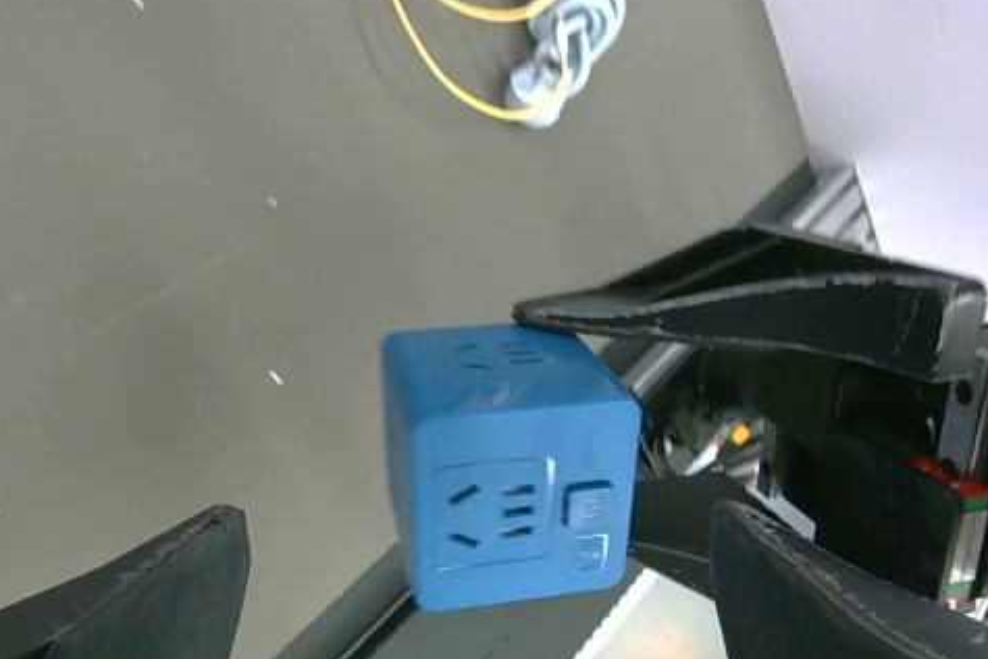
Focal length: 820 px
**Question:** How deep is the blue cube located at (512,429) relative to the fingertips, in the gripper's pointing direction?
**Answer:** Something like 1.8 inches.

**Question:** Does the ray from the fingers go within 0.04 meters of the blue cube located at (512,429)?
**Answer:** Yes

